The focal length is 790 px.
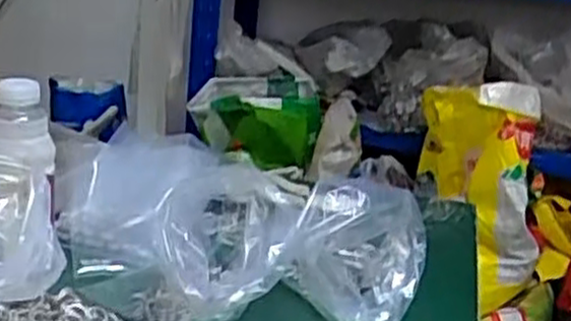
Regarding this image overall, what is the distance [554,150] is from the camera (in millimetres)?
1956

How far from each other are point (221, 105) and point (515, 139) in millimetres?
729

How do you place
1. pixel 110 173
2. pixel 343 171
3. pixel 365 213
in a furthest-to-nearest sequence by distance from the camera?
pixel 343 171
pixel 110 173
pixel 365 213

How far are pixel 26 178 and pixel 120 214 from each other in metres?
0.309

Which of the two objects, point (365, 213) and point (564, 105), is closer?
point (365, 213)

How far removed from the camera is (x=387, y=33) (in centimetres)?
203.8

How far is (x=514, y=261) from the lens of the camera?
5.859 feet

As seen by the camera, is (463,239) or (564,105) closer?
(463,239)

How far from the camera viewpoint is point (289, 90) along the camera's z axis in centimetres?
203.6

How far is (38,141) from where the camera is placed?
762 millimetres

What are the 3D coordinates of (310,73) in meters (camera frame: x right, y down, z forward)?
(0.068, -0.236, 2.134)

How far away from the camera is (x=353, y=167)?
1862mm

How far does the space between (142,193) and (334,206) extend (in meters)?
0.300

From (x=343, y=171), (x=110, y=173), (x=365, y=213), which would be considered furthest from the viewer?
(x=343, y=171)

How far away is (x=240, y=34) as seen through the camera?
218.6 cm

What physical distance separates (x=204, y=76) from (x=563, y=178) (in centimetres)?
95.7

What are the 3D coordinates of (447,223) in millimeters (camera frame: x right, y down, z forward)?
(209, 82, 1015)

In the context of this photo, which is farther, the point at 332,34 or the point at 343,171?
the point at 332,34

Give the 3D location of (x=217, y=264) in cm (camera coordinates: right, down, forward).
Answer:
(-7.0, 10.8, 81.5)

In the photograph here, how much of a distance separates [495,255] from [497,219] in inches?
3.11

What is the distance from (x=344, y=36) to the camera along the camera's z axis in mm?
2095

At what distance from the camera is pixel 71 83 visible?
2.456 metres

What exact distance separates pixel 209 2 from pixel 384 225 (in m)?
1.383
